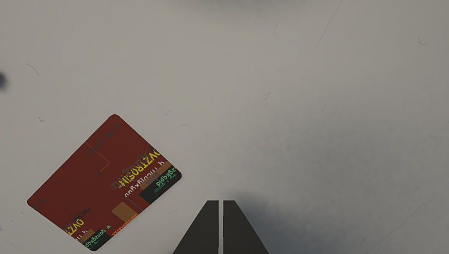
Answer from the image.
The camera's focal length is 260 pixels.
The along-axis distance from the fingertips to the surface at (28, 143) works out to 3 centimetres.
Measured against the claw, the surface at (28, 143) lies left.
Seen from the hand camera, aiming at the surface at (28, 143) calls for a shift up.
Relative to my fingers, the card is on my left.
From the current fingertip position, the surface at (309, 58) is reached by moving 5 centimetres right, 8 centimetres up and 3 centimetres forward.
